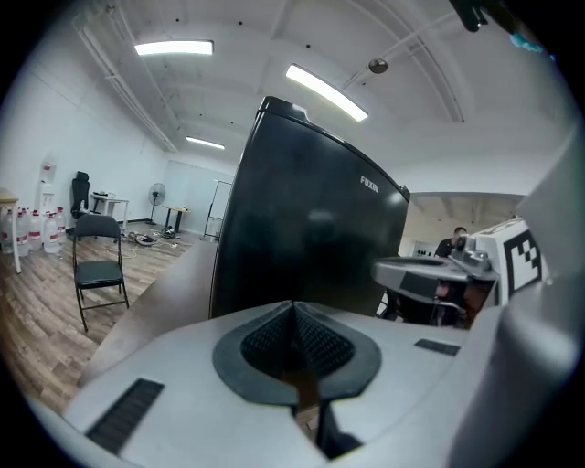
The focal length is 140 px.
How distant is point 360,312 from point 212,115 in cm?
522.1

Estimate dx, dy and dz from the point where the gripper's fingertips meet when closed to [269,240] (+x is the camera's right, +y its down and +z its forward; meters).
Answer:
(-0.036, -0.045, 0.061)

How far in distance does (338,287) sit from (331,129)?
157.58 inches

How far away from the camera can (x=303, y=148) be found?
0.17 m

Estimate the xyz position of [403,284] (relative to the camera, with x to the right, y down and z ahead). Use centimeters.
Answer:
(10.3, 4.6, 10.3)

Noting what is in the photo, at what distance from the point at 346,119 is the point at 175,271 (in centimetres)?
380.9

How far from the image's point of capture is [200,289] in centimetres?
44.9

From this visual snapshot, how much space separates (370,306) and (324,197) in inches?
12.06

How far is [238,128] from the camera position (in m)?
3.58

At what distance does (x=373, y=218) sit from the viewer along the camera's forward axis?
0.24 m

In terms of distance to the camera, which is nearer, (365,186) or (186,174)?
(365,186)

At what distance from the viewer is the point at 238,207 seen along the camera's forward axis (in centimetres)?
15.1

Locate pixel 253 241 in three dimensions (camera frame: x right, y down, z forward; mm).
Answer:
(-46, 9, 164)

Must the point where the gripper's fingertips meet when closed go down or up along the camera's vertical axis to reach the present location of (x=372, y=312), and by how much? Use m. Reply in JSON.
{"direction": "down", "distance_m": 0.158}

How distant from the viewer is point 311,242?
0.20 metres

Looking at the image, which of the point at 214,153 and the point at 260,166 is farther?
the point at 214,153

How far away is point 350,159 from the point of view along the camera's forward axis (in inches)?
7.77

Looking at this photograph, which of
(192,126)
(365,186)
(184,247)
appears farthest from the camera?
(192,126)

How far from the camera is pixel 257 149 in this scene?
0.15 metres

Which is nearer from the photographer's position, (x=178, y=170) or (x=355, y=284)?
(x=355, y=284)

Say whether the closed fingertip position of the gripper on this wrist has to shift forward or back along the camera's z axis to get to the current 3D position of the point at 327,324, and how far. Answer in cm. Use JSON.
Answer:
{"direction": "back", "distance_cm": 3.9}

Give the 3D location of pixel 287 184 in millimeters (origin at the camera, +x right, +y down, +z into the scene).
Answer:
(-5, -64, 169)

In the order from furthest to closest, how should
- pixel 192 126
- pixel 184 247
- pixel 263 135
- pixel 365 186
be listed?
pixel 192 126 > pixel 184 247 > pixel 365 186 > pixel 263 135

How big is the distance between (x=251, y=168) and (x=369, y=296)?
0.35 m

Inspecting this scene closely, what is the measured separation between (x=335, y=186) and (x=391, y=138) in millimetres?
3551

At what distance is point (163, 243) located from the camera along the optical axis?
2560 mm

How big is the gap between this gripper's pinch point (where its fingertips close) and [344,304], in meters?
0.20
